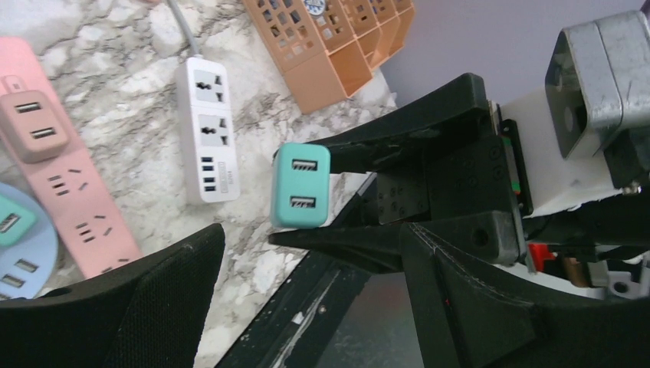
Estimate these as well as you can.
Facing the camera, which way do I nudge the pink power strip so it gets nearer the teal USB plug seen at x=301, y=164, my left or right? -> left
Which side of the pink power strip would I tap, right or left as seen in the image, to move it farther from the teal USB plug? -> right
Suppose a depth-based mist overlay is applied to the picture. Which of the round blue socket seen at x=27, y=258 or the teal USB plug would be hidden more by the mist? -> the round blue socket
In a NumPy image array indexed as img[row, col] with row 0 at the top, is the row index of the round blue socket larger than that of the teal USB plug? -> yes
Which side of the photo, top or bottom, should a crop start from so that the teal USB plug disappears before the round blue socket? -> top
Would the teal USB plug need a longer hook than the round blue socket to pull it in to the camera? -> no
